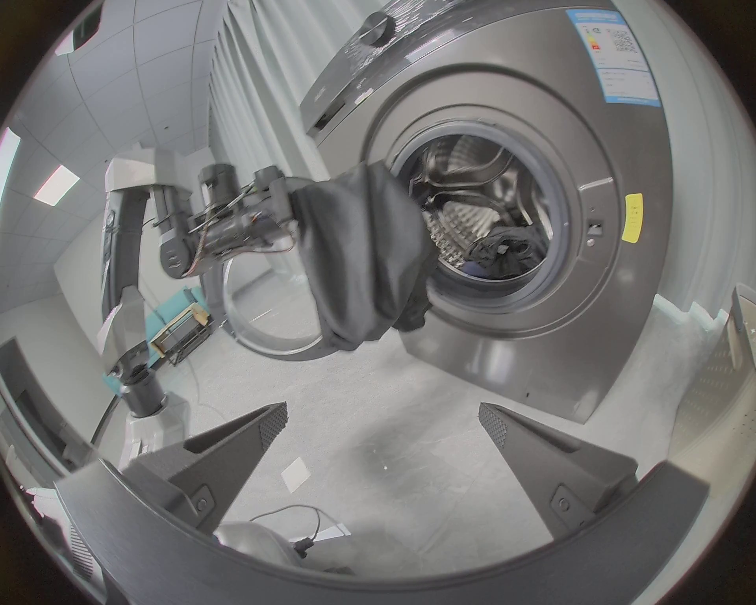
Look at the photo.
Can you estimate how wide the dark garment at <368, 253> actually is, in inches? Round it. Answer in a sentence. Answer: The real-world width of the dark garment at <368, 253> is close to 6 inches.
